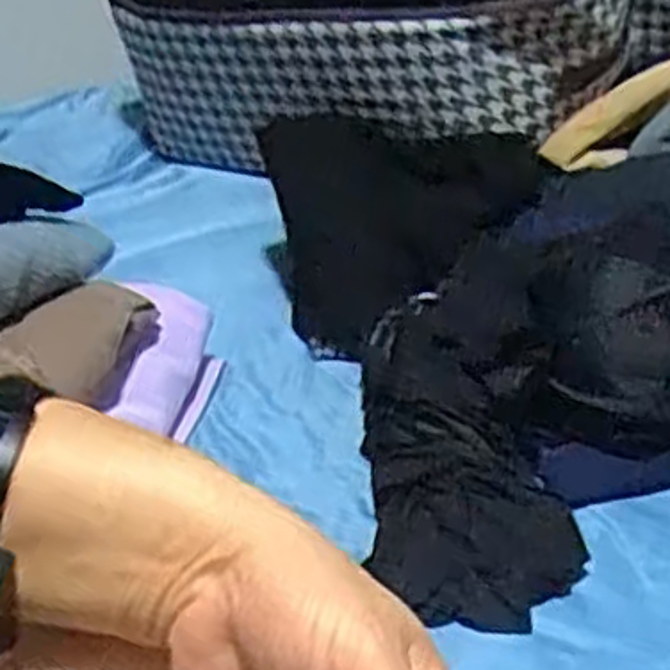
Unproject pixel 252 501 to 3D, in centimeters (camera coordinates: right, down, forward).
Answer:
(-2.7, 5.5, 36.1)

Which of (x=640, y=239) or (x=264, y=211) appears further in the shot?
(x=264, y=211)

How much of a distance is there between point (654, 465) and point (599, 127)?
0.332m

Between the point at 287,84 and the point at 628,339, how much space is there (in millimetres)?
413

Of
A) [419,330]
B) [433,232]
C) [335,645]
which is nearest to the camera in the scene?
[335,645]

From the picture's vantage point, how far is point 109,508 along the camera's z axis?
1.166 feet

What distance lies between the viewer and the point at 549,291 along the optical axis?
2.482 feet

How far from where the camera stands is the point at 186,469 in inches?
14.40

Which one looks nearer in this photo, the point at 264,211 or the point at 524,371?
the point at 524,371

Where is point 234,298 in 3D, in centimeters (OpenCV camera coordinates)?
(-8.8, -3.2, 96.5)

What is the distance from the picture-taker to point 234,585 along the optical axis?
341 millimetres

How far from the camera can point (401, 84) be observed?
0.913 m

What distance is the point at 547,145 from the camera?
929 mm

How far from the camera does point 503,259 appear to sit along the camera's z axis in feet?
2.692

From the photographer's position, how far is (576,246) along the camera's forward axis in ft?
2.601

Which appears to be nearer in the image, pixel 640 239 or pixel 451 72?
pixel 640 239

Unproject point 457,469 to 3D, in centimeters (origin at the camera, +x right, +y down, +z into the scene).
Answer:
(7.7, 8.5, 69.1)

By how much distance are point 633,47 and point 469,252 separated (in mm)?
438

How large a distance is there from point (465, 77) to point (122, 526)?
2.055 ft

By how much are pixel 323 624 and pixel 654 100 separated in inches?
26.98

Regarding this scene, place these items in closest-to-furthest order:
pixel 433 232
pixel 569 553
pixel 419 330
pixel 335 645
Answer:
pixel 335 645
pixel 569 553
pixel 419 330
pixel 433 232

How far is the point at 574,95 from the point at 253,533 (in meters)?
0.691

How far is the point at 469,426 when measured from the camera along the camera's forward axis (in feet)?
2.334
